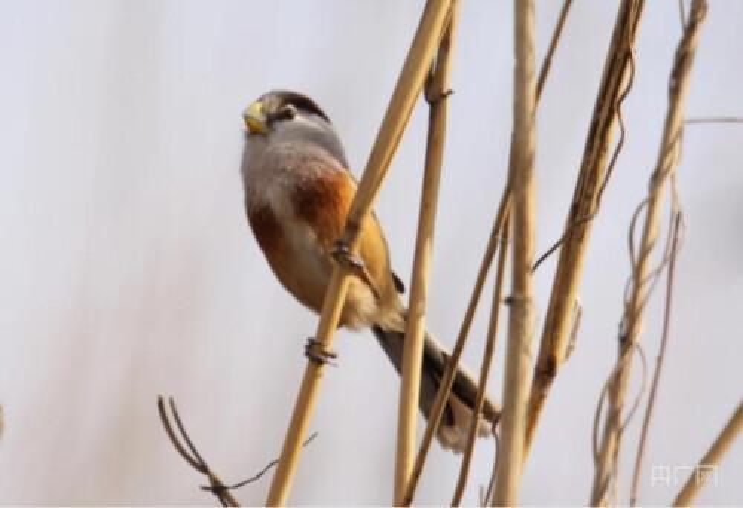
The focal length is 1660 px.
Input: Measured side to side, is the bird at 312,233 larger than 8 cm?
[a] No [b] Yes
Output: a
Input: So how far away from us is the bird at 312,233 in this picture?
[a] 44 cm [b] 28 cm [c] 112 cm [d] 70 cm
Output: d
